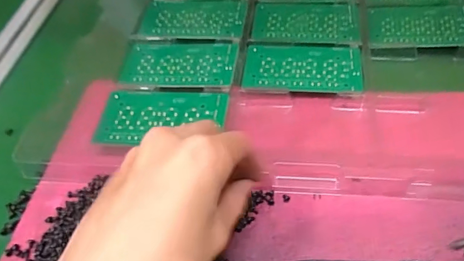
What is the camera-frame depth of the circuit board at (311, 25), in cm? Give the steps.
Edges: (252, 22), (358, 25)
True size across the line of sight ≈ 10.8 cm
Size in the image = √((358 − 252)² + (25 − 22)²) = 106 px
Focal length ≈ 390 px
Distance from the camera = focal length × true size / size in the image = 390 × 10.8 / 106 = 39.7 cm
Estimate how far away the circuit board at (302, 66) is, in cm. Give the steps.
Edges: (244, 68), (362, 71)
True size across the line of sight ≈ 10.9 cm
Size in the image = √((362 − 244)² + (71 − 68)²) = 118 px
Distance from the camera = focal length × true size / size in the image = 390 × 10.9 / 118 = 36.0 cm
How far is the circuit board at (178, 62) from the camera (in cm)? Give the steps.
Edges: (124, 64), (234, 65)
True size across the line of sight ≈ 10.4 cm
Size in the image = √((234 − 124)² + (65 − 64)²) = 110 px
Distance from the camera = focal length × true size / size in the image = 390 × 10.4 / 110 = 36.9 cm
